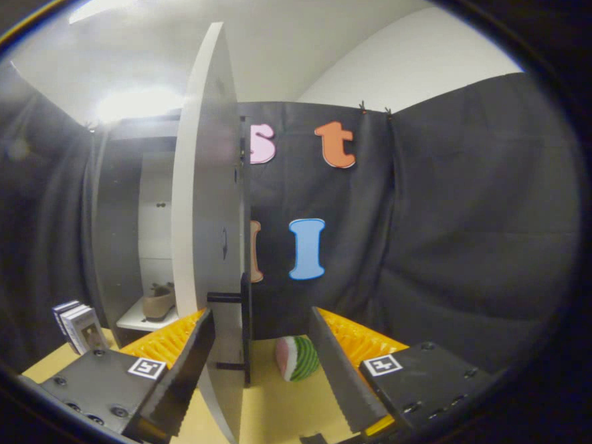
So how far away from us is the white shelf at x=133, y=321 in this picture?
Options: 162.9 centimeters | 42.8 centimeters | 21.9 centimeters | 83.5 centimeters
42.8 centimeters
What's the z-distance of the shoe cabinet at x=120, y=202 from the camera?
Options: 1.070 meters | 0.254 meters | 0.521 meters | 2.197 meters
0.521 meters
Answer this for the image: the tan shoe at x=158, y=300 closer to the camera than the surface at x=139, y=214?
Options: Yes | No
Yes
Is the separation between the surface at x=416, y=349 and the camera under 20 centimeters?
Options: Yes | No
Yes
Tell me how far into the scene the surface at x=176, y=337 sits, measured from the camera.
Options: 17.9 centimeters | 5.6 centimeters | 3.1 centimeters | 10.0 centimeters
10.0 centimeters
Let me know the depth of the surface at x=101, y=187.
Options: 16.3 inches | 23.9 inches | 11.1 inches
16.3 inches
